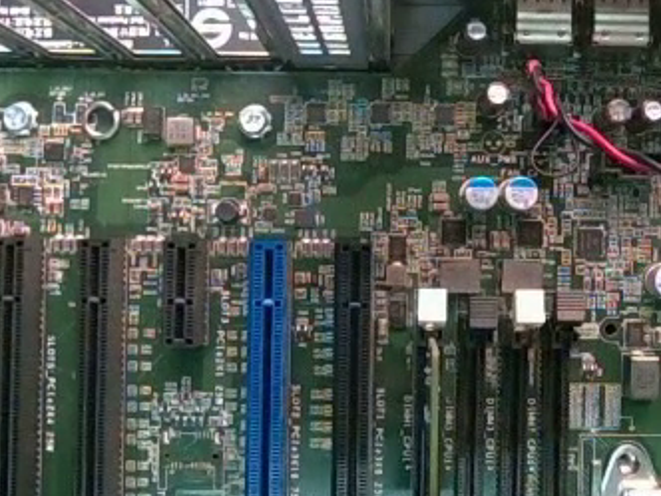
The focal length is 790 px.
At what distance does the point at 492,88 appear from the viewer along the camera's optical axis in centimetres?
17.9

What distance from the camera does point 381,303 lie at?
19.2cm

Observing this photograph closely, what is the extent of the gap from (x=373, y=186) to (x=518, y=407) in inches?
2.54

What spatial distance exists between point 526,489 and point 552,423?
17mm

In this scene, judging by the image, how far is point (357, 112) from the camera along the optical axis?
194 millimetres

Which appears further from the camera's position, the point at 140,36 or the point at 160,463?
the point at 160,463

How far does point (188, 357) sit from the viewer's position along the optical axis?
197mm

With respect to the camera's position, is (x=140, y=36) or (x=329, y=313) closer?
(x=140, y=36)

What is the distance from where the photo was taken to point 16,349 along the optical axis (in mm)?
195

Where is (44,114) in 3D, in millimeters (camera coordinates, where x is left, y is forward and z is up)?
(71, 200, 33)

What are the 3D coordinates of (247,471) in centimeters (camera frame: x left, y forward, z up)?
(1.9, 18.9, -5.3)

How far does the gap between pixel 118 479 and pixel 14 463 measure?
0.080 feet

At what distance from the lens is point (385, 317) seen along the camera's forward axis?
192 millimetres

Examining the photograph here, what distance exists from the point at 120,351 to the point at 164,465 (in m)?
0.030

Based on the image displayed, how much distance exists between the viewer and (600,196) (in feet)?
0.619

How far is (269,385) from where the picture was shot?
0.188 m
